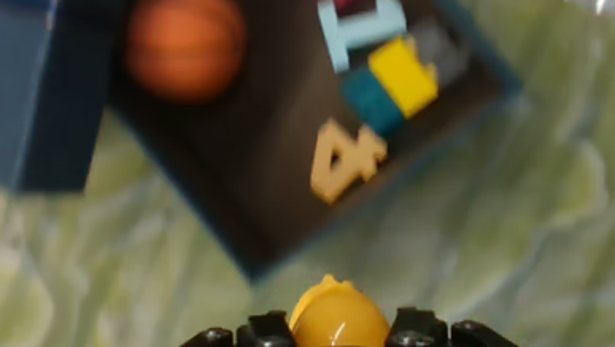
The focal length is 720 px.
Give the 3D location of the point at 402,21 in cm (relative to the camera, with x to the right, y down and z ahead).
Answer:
(4.7, -7.5, 34.8)

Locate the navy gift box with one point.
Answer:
(479, 97)

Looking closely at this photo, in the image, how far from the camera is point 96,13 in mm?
292

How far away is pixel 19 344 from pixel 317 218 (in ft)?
0.568

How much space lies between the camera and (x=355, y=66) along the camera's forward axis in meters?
0.364

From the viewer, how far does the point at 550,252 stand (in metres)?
0.372

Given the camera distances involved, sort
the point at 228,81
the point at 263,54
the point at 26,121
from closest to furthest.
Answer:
the point at 26,121 < the point at 228,81 < the point at 263,54

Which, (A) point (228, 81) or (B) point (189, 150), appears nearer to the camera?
(A) point (228, 81)

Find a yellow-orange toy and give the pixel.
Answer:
(337,315)

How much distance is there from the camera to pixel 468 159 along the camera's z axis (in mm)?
369

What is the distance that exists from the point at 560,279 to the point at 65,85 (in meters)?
0.259

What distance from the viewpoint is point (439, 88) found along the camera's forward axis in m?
0.340

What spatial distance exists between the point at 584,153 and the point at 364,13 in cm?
13.4

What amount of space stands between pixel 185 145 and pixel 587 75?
210 mm

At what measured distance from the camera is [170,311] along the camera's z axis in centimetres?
39.4

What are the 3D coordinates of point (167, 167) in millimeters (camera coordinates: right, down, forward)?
(-61, -3, 318)

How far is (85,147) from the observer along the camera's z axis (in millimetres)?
306

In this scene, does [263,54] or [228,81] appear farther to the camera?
[263,54]

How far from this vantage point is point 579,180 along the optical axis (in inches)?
14.41
